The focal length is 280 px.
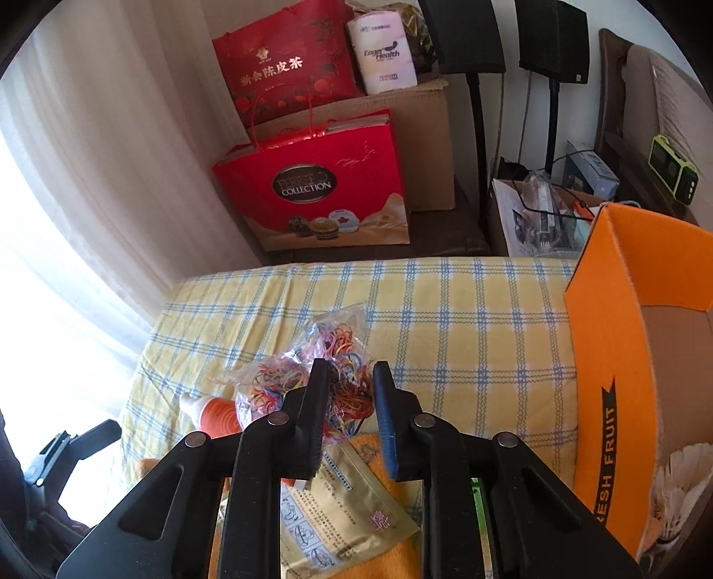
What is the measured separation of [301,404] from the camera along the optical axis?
9.1cm

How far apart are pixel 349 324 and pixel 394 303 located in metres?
0.088

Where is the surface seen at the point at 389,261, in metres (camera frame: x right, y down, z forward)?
(0.036, -0.031, 0.244)

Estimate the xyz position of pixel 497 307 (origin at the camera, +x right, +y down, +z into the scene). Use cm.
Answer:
(11.5, 0.9, 19.0)

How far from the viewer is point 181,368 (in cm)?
23.6

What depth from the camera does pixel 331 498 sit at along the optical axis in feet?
0.425

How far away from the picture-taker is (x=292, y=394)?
0.324 ft

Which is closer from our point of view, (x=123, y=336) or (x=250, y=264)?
(x=123, y=336)

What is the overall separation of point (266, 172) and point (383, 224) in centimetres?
22.6

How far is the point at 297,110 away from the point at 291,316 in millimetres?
378

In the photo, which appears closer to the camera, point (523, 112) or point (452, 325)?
point (452, 325)

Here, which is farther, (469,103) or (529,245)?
(469,103)

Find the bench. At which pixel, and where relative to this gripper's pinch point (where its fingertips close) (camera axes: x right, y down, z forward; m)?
[468,320], offset (0.088, -0.018, 0.062)

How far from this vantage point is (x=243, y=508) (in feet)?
0.141

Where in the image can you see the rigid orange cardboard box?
(624, 356)

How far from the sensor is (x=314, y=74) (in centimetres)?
33.6

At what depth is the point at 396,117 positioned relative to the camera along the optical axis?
0.384 m

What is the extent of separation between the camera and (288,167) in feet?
1.330

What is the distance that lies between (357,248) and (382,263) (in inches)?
11.33
